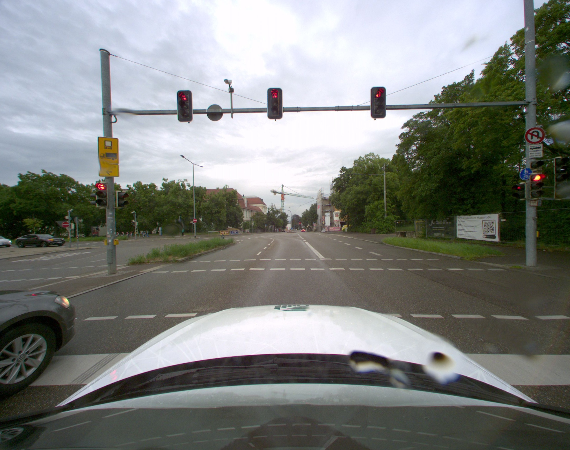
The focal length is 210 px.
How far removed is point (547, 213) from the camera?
11.2 meters

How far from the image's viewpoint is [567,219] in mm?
10067

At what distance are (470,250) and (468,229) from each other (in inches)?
285

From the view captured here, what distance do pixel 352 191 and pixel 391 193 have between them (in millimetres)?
7127

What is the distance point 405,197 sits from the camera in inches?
833

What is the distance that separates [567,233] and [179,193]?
56.1 metres

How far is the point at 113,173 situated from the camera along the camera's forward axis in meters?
7.57

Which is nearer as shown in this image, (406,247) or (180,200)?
(406,247)

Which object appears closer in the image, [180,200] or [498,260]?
[498,260]

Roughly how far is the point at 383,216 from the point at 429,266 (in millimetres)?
28873

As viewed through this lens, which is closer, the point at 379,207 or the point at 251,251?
the point at 251,251

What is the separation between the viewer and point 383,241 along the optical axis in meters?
17.9

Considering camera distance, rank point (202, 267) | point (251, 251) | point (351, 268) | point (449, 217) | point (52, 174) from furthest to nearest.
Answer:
point (52, 174), point (449, 217), point (251, 251), point (202, 267), point (351, 268)

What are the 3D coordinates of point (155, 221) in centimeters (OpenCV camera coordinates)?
(-3569, -69, 5706)

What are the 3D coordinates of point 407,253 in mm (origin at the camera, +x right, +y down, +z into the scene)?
(6508, 1622, 11717)

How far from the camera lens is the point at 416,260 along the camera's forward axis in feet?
31.1

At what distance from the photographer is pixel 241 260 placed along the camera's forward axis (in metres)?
9.72

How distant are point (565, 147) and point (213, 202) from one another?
51635mm

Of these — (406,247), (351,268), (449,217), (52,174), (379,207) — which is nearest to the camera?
(351,268)

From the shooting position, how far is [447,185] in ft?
56.4

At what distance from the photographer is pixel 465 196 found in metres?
15.2

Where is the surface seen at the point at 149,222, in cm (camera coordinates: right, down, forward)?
(-3277, -27, 5022)

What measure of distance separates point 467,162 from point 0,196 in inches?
2770
